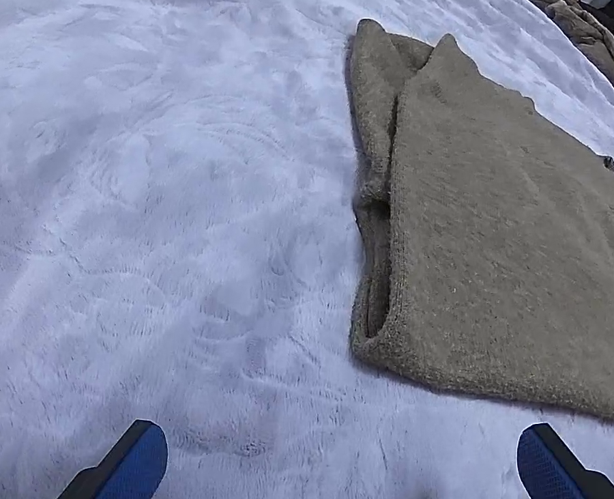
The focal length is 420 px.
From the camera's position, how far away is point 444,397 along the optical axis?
156 millimetres

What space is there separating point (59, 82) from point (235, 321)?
0.479ft

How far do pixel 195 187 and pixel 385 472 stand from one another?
130mm

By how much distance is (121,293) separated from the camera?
130 mm

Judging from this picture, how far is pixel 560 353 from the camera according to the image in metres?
0.18

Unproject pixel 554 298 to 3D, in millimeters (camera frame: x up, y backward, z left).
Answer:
(-24, -205, -138)

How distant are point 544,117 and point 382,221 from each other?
0.940ft

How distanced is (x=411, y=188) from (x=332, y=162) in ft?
0.13

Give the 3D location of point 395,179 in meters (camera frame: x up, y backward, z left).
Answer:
(0.034, -0.194, -0.041)

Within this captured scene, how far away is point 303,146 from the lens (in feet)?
0.67

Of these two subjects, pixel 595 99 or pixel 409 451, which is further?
pixel 595 99

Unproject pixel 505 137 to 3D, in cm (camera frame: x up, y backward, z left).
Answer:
(8.7, -28.3, -14.5)

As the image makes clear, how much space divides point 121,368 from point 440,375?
11.4cm

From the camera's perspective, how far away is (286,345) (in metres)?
0.14

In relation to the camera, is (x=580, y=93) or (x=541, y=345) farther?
(x=580, y=93)

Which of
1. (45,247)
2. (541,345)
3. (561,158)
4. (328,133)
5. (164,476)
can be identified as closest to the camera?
(164,476)

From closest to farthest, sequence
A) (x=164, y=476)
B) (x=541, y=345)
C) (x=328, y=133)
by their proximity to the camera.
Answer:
1. (x=164, y=476)
2. (x=541, y=345)
3. (x=328, y=133)

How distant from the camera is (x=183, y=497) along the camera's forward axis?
0.337 ft

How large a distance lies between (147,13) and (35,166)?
0.444 ft

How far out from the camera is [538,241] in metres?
0.22

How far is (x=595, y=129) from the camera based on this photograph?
393 mm

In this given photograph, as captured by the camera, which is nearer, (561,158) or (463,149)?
(463,149)

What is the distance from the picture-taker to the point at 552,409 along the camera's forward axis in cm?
17.2
